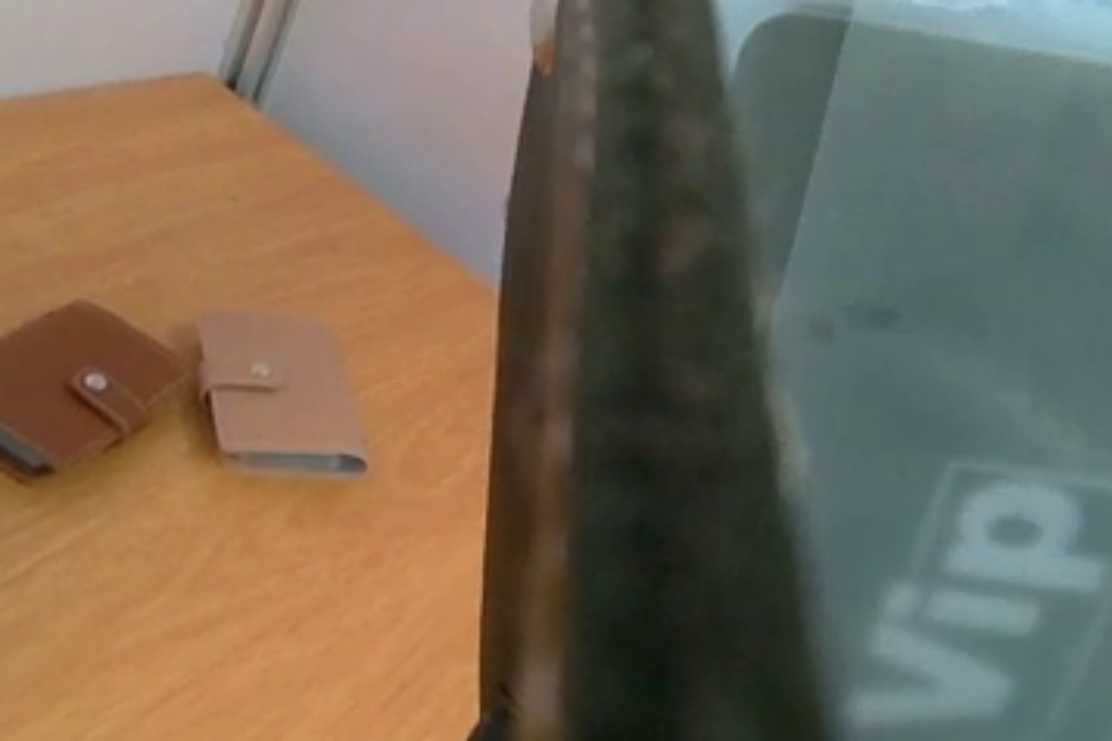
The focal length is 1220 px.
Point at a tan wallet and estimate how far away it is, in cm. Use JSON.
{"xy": [272, 368], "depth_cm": 63.6}
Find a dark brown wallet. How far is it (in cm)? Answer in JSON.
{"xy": [70, 384], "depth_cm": 56.2}
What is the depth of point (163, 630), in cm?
50.1
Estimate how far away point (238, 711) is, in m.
0.48
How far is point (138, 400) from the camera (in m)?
0.57
